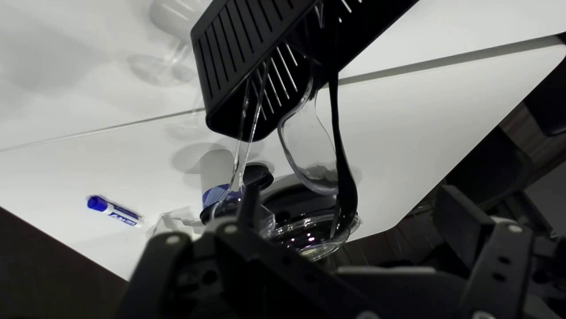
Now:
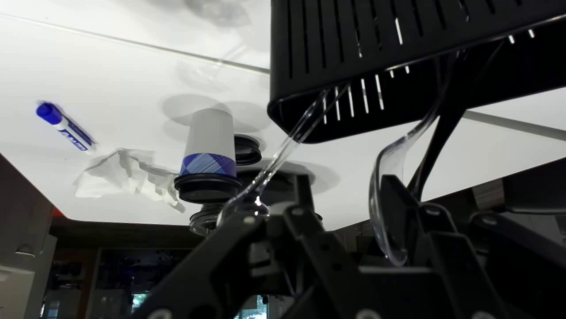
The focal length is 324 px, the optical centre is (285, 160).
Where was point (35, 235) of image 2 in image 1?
out of view
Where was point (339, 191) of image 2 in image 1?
[369, 182]
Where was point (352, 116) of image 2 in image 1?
[280, 105]
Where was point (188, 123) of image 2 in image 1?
[199, 170]
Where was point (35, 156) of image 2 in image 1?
[104, 245]
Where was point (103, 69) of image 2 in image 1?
[117, 153]
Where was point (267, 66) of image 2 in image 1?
hidden
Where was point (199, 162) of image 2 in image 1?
[212, 196]
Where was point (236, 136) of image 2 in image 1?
[245, 166]
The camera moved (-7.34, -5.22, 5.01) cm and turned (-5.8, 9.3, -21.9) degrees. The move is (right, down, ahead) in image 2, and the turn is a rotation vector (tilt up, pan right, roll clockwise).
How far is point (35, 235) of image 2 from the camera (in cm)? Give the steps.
In image 1: out of view, so can't triangulate
Depth ≈ 246.1 cm
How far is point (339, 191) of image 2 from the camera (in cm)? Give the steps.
In image 1: (369, 182)
Lens distortion: small
Without the rotation = (369, 182) rotated by (5.8, -9.3, 21.9) degrees = (308, 169)
Disparity in x = 308 - 339 = -31 px
Pixels from centre = 308 - 285 = 23 px
Depth = (focal length · move right - pixels from centre · move ahead) / disparity = (324 · (-7.34) - 23 · 5.01) / (-31) = (-2378.16 - 115.23) / (-31) = -2493.39 / (-31) = 80.4 cm
